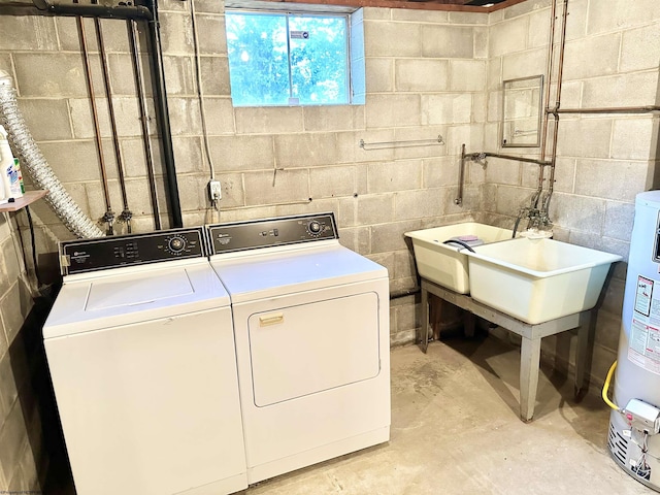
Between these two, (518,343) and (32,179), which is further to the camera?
(518,343)

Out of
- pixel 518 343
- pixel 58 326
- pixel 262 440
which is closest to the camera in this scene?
pixel 58 326

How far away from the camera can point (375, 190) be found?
9.28 feet

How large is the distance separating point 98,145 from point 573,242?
255 cm

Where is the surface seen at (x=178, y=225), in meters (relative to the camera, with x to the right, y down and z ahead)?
(-0.78, -0.11, 2.36)

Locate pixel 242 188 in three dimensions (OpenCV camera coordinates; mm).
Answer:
(-478, -325, 2504)

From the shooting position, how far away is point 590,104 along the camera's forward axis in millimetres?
2350

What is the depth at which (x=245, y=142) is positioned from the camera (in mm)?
2465

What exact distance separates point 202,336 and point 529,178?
2135mm

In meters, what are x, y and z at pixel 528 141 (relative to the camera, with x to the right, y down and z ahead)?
(1.19, -0.64, 2.75)

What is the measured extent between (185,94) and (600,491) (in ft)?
8.44

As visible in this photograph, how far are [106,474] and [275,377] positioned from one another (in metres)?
0.69

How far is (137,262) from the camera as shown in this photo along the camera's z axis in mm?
2102

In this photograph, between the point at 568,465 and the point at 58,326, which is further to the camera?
the point at 568,465

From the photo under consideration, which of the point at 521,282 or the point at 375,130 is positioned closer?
the point at 521,282

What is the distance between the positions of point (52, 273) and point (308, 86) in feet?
5.70

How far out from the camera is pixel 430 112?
2.87 m

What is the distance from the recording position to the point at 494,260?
2.22 m

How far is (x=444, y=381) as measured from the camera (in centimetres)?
271

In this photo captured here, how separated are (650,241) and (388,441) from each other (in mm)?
1417

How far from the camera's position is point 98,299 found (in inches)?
68.8

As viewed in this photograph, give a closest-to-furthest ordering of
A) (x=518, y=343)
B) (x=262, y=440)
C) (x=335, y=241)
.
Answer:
(x=262, y=440)
(x=335, y=241)
(x=518, y=343)

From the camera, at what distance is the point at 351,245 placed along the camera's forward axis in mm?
2840
